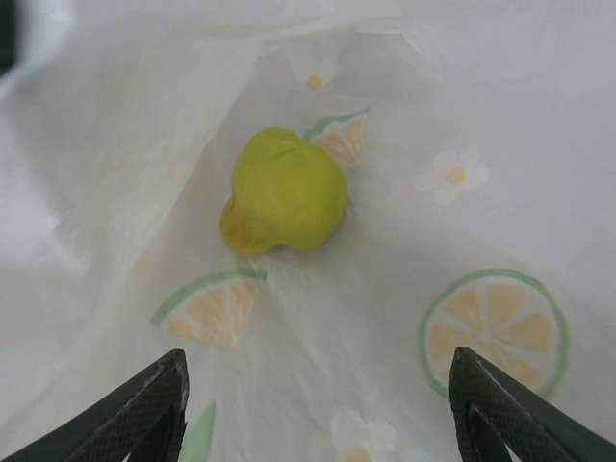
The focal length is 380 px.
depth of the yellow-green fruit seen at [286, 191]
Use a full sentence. The z-distance from the camera to the yellow-green fruit seen at [286, 191] is 21.9 centimeters.
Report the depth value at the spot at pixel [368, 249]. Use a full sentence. Relative to the camera, the spot at pixel [368, 249] sits at a depth of 22.5 centimeters.
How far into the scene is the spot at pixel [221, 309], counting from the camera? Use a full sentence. The depth of the spot at pixel [221, 309] is 23.7 centimeters.
